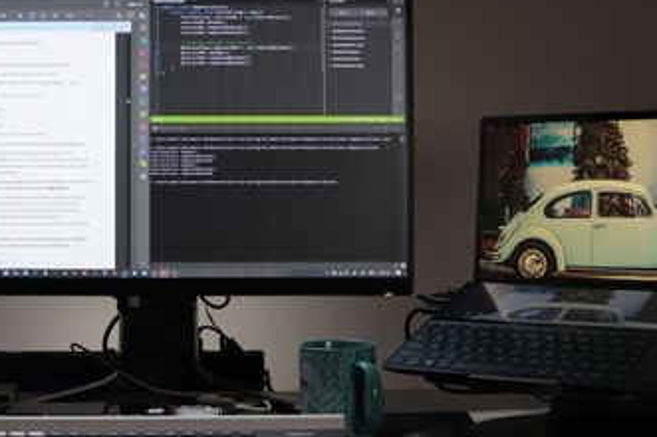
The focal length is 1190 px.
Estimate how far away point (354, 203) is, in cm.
137.1
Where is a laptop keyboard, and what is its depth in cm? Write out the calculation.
Pixel: (521, 352)
Edge pixels: (397, 350), (642, 356)
Size in pixels = sqrt((642 - 397)^2 + (356 - 350)^2) = 245 px
Real size ≈ 25.3 cm
Distance from the camera = focal length * real size / size in pixels = 1190 * 25.3 / 245 = 122.9 cm
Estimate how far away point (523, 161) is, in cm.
133.7
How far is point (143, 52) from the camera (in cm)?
137.3
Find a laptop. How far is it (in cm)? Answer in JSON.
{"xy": [598, 257], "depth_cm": 128.2}
